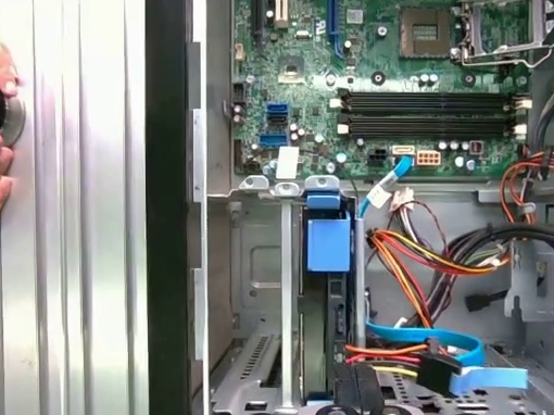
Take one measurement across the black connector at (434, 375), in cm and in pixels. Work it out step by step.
True size ~ 1.4 cm
Endpoints: (429, 388), (444, 355)
Size in the image = sqrt((444 - 429)**2 + (388 - 355)**2) = 36 px
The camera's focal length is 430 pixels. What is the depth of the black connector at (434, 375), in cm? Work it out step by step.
Depth = focal length * true size / size in the image = 430 * 1.4 / 36 = 16.7 cm
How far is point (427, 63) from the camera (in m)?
0.353
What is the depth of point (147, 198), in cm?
19.9
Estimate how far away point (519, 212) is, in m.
0.337
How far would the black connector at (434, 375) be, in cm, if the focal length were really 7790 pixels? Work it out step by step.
Depth = focal length * true size / size in the image = 7790 * 1.4 / 36 = 302.9 cm
